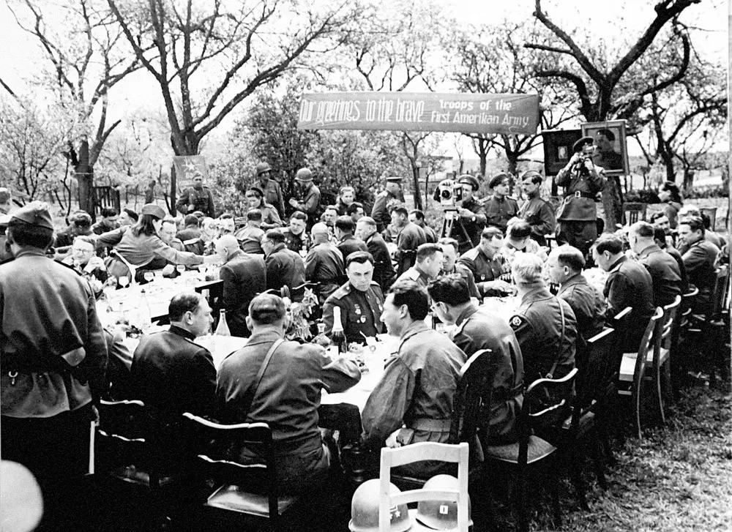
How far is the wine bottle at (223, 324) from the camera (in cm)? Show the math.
Edge pixels: (221, 309), (227, 336)
True size ~ 21.7 cm
Size in pixels = sqrt((227 - 221)**2 + (336 - 309)**2) = 28 px
Focal length ~ 650 px
Depth = focal length * true size / size in pixels = 650 * 21.7 / 28 = 503.8 cm
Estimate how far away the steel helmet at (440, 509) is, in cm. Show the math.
Edge pixels: (439, 474), (439, 530)
True size ~ 26.1 cm
Size in pixels = 530 - 474 = 56 px
Depth = focal length * true size / size in pixels = 650 * 26.1 / 56 = 302.9 cm
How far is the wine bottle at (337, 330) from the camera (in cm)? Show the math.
Edge pixels: (333, 306), (341, 353)
True size ~ 33.2 cm
Size in pixels = sqrt((341 - 333)**2 + (353 - 306)**2) = 48 px
Depth = focal length * true size / size in pixels = 650 * 33.2 / 48 = 449.6 cm
